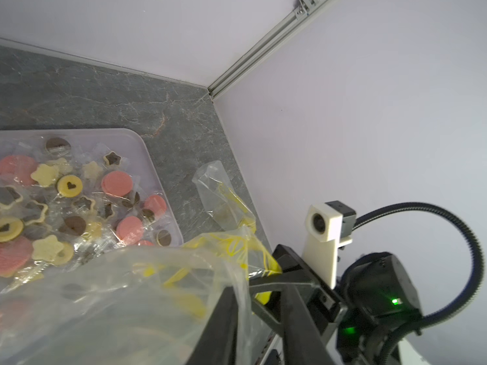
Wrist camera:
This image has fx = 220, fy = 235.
Q1. How far do the arm's fingertips sit from the ziploc bag at 212,191, in millimetres?
A1. 435 mm

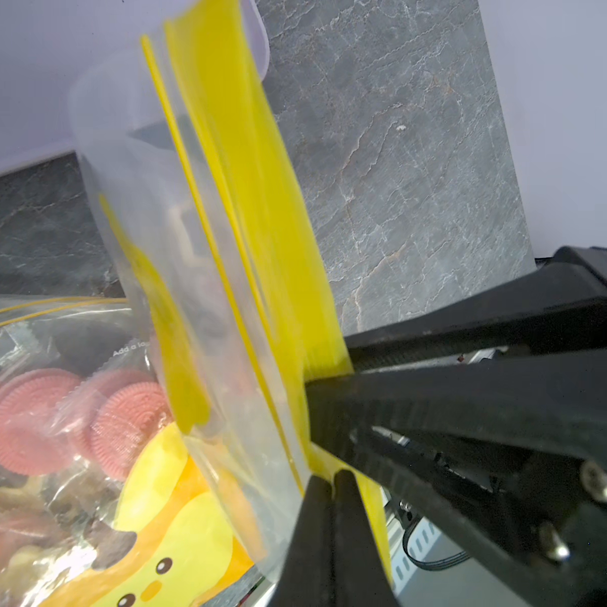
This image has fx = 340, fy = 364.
Q2. How far do the arm's fingertips sit from the ziploc bag at 21,487, in millimetres?
A2. 146 mm

